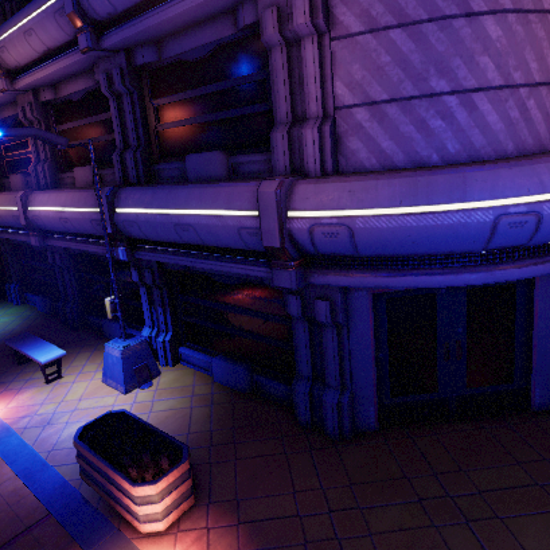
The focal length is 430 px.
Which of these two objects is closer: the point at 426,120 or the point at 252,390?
the point at 426,120

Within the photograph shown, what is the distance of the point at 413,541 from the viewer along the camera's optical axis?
612 cm

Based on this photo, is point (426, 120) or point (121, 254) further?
point (121, 254)

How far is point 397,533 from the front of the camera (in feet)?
20.5

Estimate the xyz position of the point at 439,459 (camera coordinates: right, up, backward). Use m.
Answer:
(2.62, -2.95, -7.52)

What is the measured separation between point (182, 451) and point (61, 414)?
4.10 m

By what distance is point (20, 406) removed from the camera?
9794 millimetres

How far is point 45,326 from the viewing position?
14.6 m

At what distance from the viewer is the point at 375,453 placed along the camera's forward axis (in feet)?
25.3

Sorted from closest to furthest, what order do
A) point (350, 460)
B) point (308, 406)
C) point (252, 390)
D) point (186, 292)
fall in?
point (350, 460)
point (308, 406)
point (252, 390)
point (186, 292)

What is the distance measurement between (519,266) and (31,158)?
1477 cm

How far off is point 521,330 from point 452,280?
2718mm

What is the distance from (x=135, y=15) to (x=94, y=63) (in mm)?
2630

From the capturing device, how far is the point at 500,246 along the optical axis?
6116mm

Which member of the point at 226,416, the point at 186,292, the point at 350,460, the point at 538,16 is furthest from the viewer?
the point at 186,292

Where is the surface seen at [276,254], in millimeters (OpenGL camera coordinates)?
(-7, 345, -6829)

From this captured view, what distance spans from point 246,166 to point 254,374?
4.51 m

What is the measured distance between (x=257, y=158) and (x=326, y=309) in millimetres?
2999

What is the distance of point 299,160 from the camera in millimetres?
6980

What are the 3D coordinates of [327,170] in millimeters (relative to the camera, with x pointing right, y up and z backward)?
(795, 1665, -6713)

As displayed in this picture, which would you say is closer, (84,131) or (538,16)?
(538,16)

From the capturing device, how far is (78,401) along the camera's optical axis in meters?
9.85

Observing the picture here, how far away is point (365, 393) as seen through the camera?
804 centimetres
